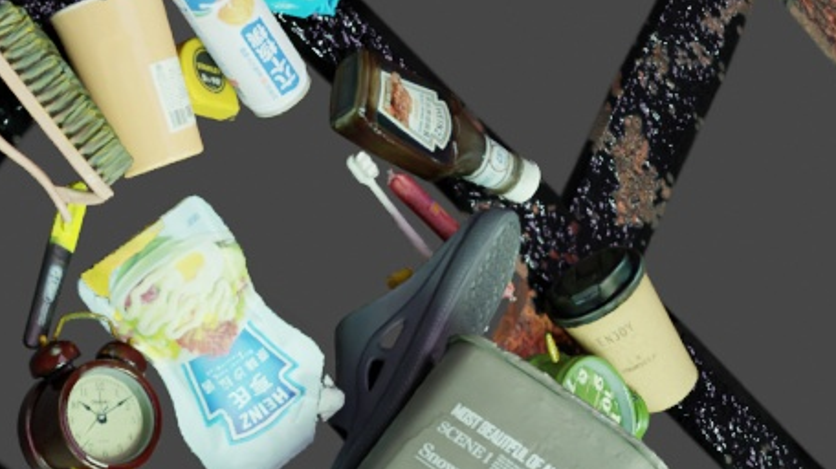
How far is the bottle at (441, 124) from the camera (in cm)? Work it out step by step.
Opposite edges: (332, 81), (537, 193)
Physical size parallel to the image plane ≈ 18.8 cm
Size in pixels = √((537 - 332)² + (193 - 81)²) = 234 px
Focal length ≈ 1680 px
Distance = focal length · physical size / size in pixels = 1680 · 18.8 / 234 = 135.0 cm
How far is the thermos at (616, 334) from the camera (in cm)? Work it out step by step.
Opposite edges: (571, 267), (693, 388)
Physical size parallel to the image plane ≈ 14.4 cm
Size in pixels = √((693 - 571)² + (388 - 267)²) = 172 px
Distance = focal length · physical size / size in pixels = 1680 · 14.4 / 172 = 140.7 cm
